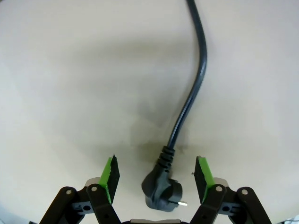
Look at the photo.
the brown tabletop at (x=69, y=70) depth estimate (inches) ... 5.9
point (x=247, y=116) → the brown tabletop at (x=69, y=70) length (inches) ... 7.1
point (x=247, y=116) depth from viewpoint (inches) ... 5.9
point (x=219, y=208) depth estimate (inches) ... 3.0
point (x=202, y=182) ↔ point (x=96, y=143) distance (inches) ... 4.5
depth of point (x=217, y=72) (inches) ... 5.6
closer to camera (point (x=202, y=182) vs point (x=168, y=26)) ... point (x=202, y=182)
point (x=22, y=155) depth (inches) ... 7.6
